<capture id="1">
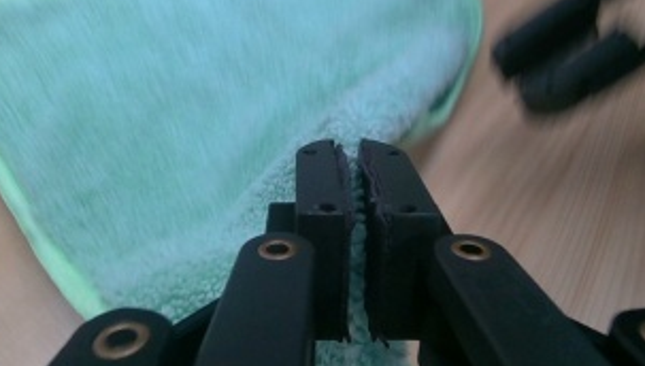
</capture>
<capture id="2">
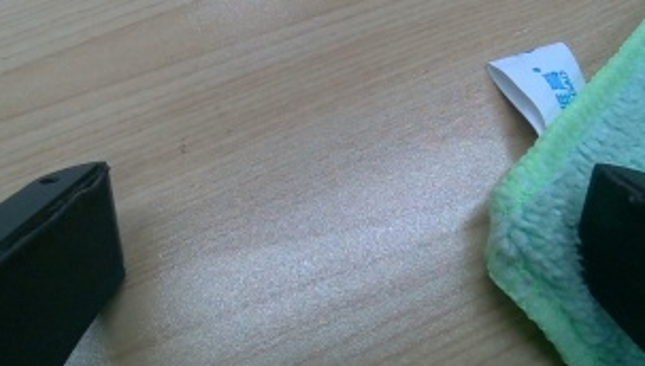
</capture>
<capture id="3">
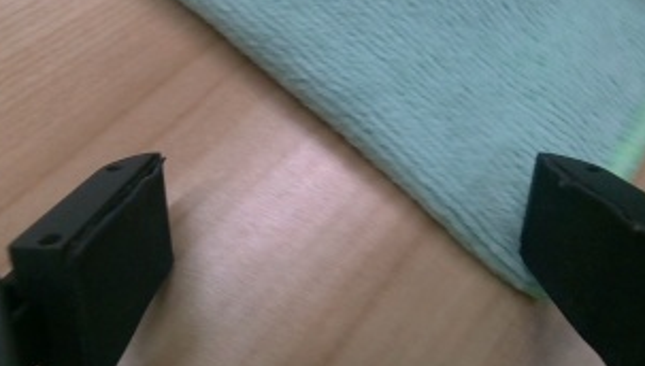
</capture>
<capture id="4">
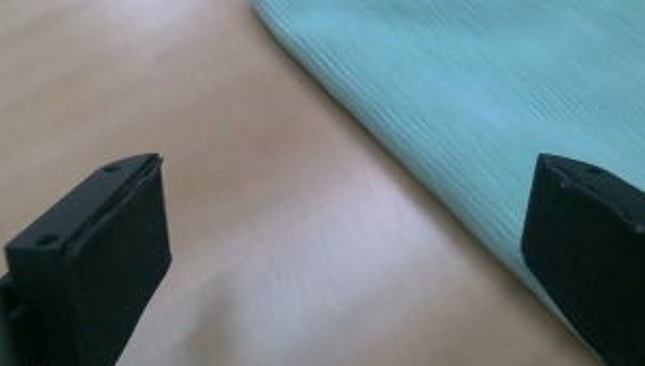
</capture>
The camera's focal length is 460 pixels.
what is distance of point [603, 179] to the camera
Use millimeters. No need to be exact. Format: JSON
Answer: {"result_mm": 84}
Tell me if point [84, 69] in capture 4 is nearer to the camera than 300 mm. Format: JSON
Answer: {"result": true}
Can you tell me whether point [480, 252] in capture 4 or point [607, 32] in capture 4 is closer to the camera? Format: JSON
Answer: {"result": "point [480, 252] in capture 4"}
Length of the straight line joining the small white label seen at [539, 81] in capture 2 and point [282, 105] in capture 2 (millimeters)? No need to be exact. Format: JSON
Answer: {"result_mm": 62}
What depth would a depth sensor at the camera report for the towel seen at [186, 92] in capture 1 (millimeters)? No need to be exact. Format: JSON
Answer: {"result_mm": 217}
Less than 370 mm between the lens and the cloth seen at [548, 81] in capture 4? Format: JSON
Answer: {"result": true}
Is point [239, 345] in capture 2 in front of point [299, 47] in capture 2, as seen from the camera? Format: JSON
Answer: {"result": true}
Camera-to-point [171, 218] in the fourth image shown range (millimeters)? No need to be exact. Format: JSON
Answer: {"result_mm": 140}
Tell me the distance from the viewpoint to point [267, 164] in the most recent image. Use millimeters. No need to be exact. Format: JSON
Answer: {"result_mm": 150}
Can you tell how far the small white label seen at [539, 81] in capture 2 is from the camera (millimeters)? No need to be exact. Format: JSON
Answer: {"result_mm": 112}
